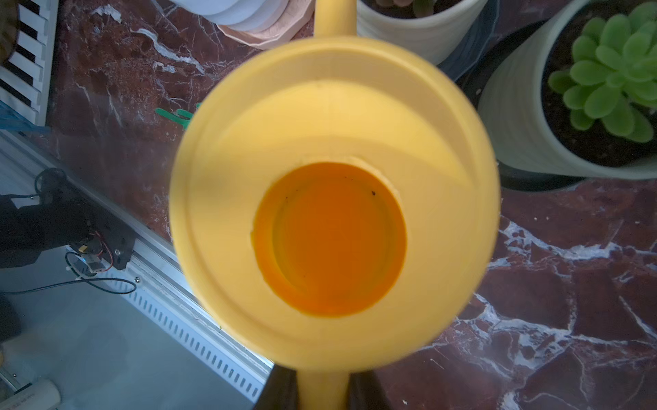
how far behind point [428, 34], depth-wise, is point [88, 47]? [mm]
189mm.
What's the camera's distance to point [127, 126]? [mm]
333mm.
Is point [47, 267] at a shallower depth than point [330, 111]? Yes or no?
No.
Estimate how far from the lens point [492, 202] is. [mm]
61mm.
What's the depth to point [111, 161]? [mm]
353mm.
Between point [47, 267] and point [330, 111], how far is it? [mm]
659mm.
Checking: how far is point [111, 161] from point [127, 126]? [mm]
62mm.
